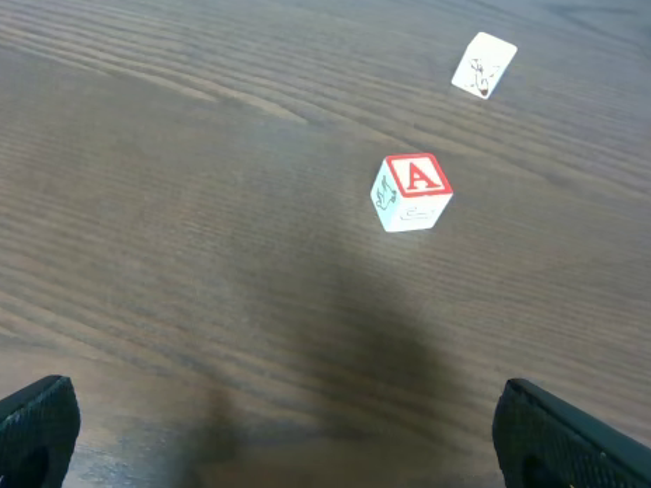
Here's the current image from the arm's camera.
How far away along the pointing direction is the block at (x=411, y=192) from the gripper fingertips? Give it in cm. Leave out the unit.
14.8
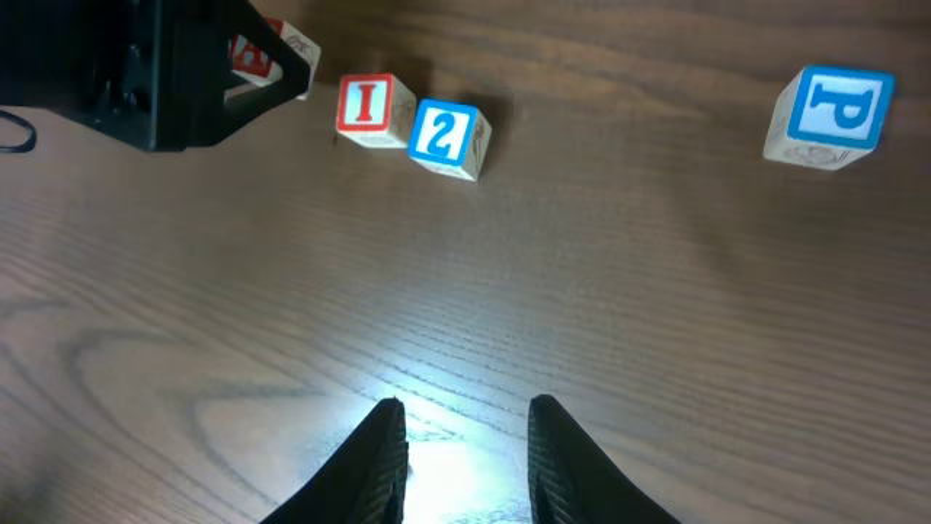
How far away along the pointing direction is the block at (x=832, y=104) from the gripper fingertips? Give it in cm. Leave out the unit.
11.5
